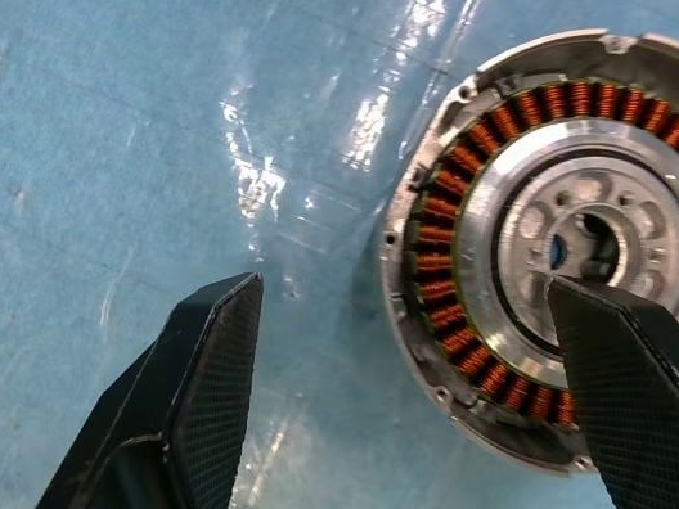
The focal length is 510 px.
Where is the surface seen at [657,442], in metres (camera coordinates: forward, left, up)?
(0.066, -0.042, -0.025)

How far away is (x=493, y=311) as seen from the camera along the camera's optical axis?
0.110 metres

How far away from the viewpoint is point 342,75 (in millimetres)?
132

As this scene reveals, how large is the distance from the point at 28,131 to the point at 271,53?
65mm

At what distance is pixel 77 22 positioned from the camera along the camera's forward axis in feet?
0.420

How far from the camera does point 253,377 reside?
13.4 cm

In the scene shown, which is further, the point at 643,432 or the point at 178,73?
the point at 178,73

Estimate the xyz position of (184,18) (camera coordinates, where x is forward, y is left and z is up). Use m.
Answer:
(0.129, 0.040, 0.061)

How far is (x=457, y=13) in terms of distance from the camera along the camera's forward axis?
0.132m

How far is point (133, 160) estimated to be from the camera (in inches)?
5.12

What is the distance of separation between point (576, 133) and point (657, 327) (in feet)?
0.170

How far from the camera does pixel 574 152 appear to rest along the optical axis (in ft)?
0.353

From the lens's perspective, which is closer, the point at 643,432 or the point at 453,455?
the point at 643,432

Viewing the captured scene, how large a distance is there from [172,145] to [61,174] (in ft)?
0.097

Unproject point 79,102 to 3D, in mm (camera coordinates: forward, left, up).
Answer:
(129, 67, 39)

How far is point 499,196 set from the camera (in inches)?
4.28

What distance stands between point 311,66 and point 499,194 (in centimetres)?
6.0

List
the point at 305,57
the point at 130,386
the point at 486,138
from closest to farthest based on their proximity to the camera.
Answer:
1. the point at 130,386
2. the point at 486,138
3. the point at 305,57

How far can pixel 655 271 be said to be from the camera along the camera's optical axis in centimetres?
11.0

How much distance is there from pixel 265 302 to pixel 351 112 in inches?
2.15

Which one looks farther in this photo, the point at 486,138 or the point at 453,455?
the point at 453,455

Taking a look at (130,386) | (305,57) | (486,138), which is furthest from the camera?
(305,57)

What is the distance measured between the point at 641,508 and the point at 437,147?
0.075m
